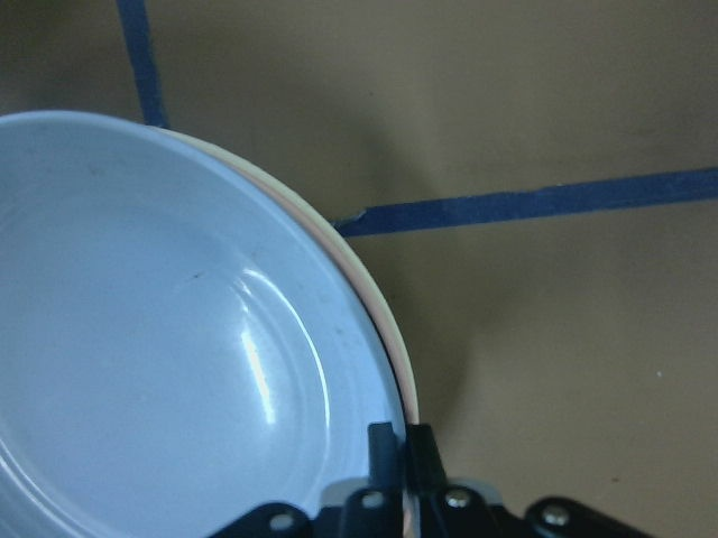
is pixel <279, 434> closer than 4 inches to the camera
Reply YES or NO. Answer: NO.
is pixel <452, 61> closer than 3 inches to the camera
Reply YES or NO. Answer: NO.
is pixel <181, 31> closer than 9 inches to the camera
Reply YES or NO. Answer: YES.
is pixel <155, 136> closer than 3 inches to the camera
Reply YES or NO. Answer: NO.
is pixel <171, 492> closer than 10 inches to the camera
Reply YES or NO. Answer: YES.
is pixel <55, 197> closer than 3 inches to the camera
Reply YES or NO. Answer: NO.
